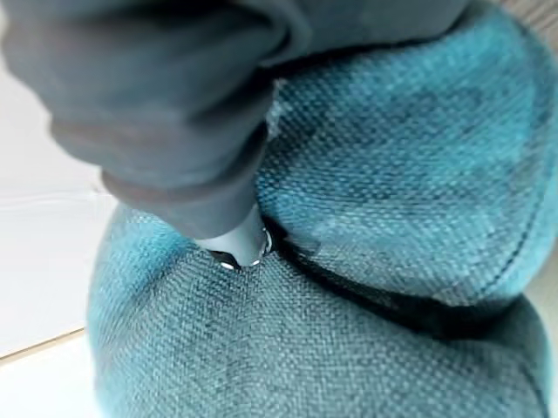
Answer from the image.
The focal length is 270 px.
Kindly provide the distance between the spot at (544,361) and the spot at (344,160).
A: 0.09 meters
B: 0.05 meters
C: 0.03 meters
D: 0.15 meters
Answer:
A
Find the distance between the spot at (344,160) and the camera.
A: 0.05 meters
B: 0.03 meters
C: 0.08 meters
Answer:
C
distance camera the spot at (480,59)
A: 0.07 meters
B: 0.03 meters
Answer:
A
Please tell me the depth of the spot at (531,149) as seen from the camera.
A: 0.26 meters
B: 0.07 meters
C: 0.13 meters
Answer:
B
I'd like the distance from the camera to the spot at (544,361).
A: 0.04 meters
B: 0.08 meters
Answer:
B
